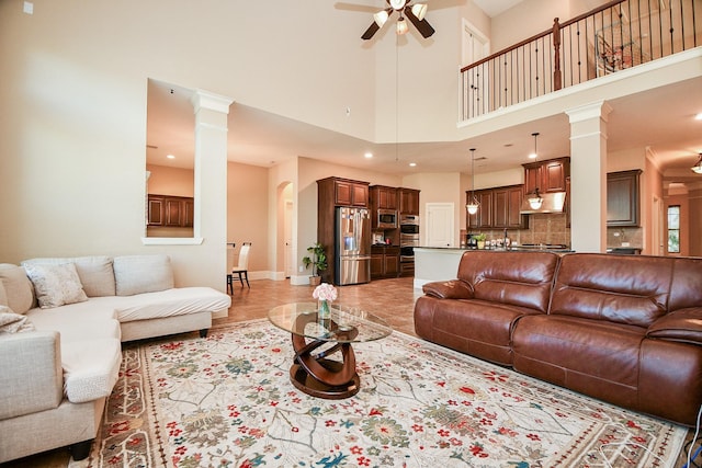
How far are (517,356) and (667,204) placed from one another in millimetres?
10188

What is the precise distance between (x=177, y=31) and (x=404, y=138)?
13.7 feet

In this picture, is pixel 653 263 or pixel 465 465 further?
pixel 653 263

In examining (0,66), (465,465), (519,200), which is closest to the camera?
(465,465)

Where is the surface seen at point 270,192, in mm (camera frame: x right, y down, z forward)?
(-2259, -1168, 8641)

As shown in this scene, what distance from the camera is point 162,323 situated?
3.11m

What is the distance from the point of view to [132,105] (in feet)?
12.4

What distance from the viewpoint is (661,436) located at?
5.66ft

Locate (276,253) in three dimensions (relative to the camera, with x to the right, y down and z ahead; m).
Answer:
(-2.01, 0.54, 8.39)

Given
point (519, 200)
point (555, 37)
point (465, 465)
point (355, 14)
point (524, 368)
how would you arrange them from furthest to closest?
point (519, 200) > point (355, 14) > point (555, 37) > point (524, 368) > point (465, 465)

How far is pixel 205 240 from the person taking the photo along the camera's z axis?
166 inches

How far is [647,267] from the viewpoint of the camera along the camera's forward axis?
8.10ft

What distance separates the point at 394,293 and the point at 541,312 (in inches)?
143

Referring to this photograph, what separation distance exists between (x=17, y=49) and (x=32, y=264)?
7.54 ft

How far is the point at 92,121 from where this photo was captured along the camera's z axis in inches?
141

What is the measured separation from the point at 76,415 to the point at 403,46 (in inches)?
288

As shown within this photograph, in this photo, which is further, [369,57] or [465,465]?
[369,57]

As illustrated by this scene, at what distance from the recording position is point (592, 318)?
254cm

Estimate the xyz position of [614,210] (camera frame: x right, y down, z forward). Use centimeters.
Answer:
(539, -47, 630)

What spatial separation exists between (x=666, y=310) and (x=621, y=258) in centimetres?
51

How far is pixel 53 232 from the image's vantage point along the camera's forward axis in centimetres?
339

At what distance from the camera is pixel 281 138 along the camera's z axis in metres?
6.13

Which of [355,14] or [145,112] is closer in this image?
[145,112]
